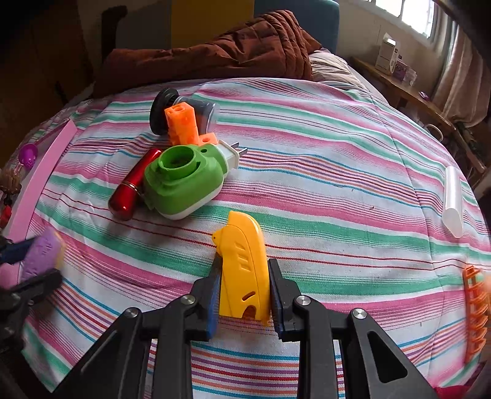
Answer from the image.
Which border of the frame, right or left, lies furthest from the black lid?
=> right
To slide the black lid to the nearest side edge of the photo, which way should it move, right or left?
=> left
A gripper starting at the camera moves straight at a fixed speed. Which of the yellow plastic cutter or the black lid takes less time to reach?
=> the yellow plastic cutter
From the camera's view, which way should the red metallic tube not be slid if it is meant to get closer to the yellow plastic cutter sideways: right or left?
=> left
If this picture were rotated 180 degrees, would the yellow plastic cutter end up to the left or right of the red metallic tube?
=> left
